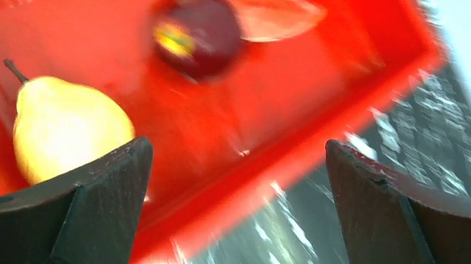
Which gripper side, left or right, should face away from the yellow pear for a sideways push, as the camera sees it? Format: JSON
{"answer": "right"}
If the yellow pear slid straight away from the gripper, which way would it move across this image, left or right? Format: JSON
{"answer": "left"}
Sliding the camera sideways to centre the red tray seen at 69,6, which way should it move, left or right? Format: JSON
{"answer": "left"}
